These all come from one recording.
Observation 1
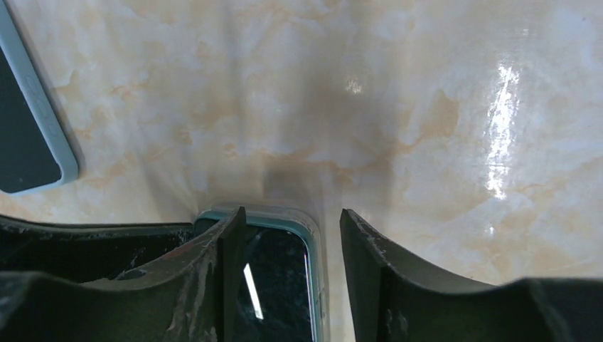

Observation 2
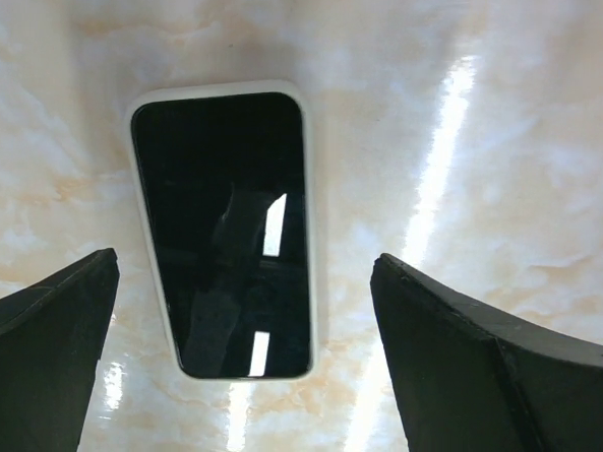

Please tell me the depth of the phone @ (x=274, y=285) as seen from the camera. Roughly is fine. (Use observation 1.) 0.16 meters
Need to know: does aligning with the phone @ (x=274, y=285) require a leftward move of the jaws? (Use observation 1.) Yes
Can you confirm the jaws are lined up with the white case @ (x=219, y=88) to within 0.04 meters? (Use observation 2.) Yes
